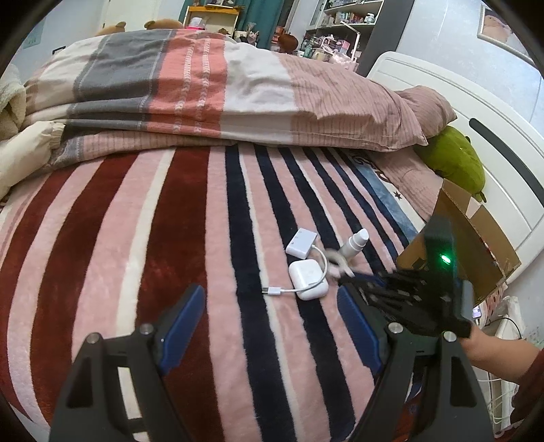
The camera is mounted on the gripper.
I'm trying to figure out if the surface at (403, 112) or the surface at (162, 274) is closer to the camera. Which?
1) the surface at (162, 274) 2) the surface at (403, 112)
1

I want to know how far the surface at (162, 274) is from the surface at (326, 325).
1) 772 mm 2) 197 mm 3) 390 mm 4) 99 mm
2

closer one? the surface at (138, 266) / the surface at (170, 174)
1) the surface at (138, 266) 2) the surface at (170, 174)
1

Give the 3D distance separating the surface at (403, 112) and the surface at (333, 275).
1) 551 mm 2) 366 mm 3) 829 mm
1

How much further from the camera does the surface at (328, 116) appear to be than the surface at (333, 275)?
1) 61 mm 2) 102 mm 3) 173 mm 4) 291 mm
3

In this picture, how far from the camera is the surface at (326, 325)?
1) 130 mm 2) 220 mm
2

